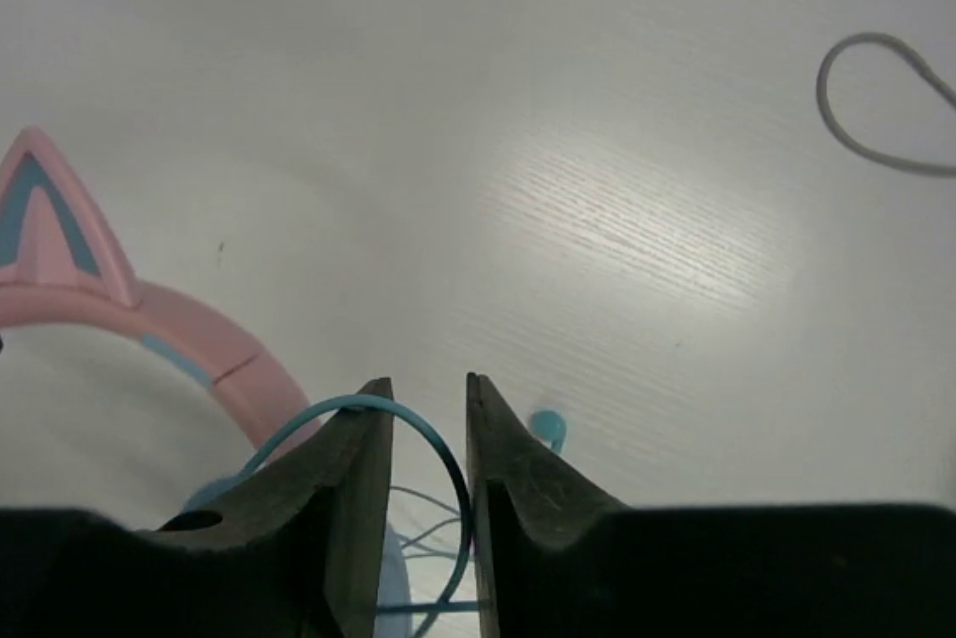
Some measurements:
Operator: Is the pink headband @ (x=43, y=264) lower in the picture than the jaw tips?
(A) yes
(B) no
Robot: B
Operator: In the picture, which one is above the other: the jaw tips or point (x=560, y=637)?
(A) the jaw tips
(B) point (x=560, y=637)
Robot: A
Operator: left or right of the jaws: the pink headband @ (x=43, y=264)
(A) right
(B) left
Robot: B
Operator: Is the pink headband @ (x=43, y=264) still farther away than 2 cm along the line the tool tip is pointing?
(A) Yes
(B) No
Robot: A
